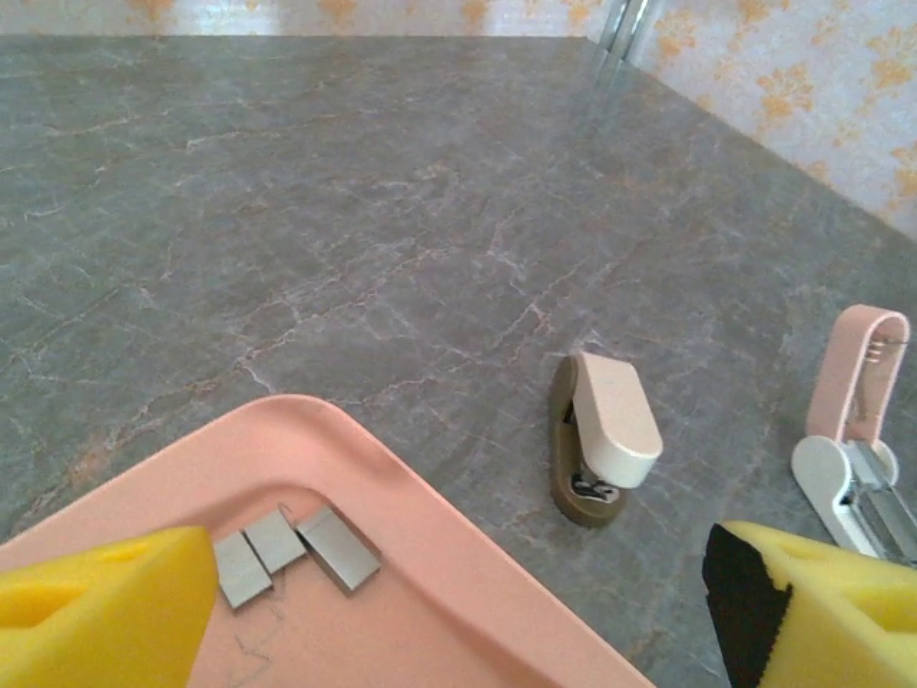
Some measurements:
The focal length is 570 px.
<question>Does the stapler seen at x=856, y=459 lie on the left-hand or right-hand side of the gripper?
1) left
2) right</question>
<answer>2</answer>
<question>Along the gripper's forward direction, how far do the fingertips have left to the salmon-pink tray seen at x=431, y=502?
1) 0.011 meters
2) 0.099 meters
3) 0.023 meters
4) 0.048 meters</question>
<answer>4</answer>
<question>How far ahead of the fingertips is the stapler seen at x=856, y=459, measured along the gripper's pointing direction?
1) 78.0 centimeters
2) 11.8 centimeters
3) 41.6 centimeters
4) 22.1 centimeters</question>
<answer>2</answer>
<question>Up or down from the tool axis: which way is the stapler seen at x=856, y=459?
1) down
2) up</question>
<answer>1</answer>
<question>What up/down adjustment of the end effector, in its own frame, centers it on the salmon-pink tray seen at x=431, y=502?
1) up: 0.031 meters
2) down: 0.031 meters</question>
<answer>2</answer>
